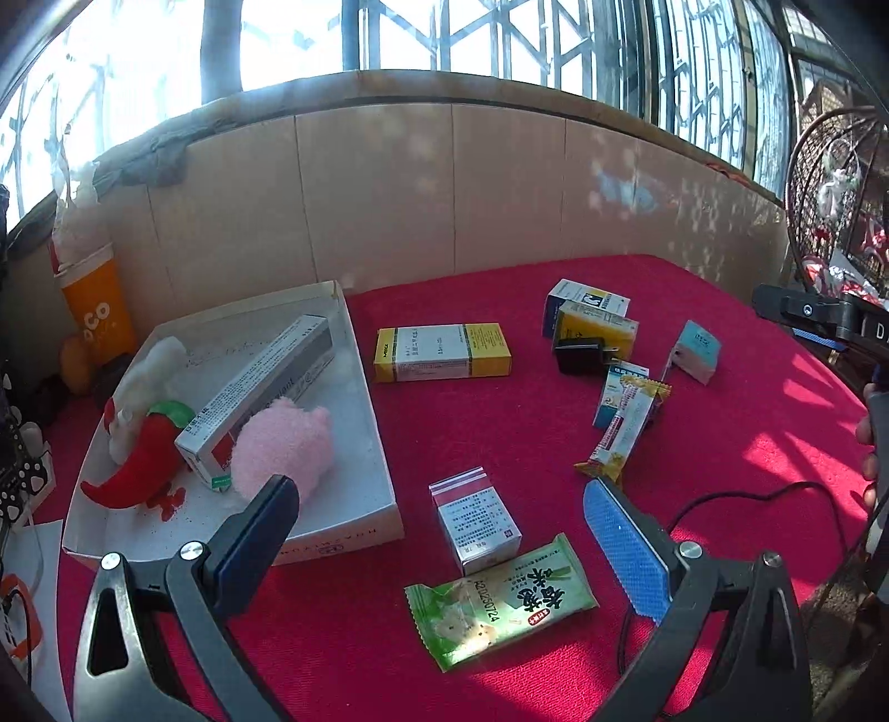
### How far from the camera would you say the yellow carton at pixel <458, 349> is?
around 29.2 cm

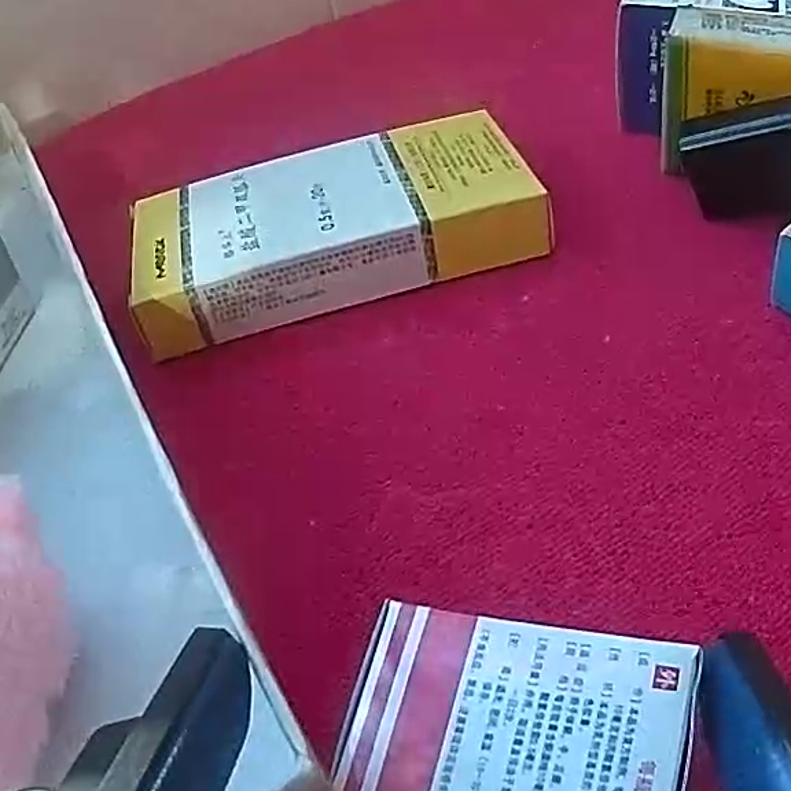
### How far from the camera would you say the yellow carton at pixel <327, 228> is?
around 21.9 cm

